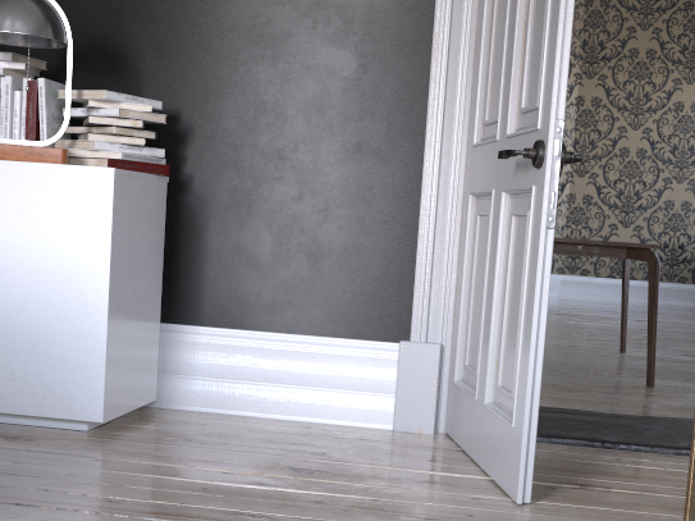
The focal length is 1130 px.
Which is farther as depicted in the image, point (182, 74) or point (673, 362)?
point (673, 362)

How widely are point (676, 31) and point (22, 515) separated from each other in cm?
1145

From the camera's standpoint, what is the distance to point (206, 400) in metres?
4.32

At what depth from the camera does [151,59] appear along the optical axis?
14.3 feet

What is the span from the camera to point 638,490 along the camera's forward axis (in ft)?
11.3

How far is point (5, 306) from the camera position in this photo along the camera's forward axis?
12.4ft

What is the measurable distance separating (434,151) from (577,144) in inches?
361

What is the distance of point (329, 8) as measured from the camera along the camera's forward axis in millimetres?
4260

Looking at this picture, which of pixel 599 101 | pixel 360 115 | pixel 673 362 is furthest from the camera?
pixel 599 101

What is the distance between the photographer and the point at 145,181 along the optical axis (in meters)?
4.02

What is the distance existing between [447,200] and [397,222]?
202 millimetres

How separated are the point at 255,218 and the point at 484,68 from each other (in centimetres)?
101

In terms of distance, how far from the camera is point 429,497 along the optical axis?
320 centimetres

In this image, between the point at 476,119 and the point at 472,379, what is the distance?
93 centimetres

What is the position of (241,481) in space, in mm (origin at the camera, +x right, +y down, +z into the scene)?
(-306, 637, 3236)

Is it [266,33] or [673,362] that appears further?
[673,362]

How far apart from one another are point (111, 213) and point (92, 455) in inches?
31.3

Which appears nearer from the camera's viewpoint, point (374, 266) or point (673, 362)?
point (374, 266)

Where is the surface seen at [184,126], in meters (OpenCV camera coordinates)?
(-0.61, -0.51, 4.36)

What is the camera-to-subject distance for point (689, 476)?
1636mm

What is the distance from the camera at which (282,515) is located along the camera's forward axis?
290 centimetres

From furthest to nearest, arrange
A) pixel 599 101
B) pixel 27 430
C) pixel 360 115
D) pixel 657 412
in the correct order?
pixel 599 101 > pixel 657 412 > pixel 360 115 > pixel 27 430

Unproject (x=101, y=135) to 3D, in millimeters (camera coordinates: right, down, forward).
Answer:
(-853, -433, 4004)
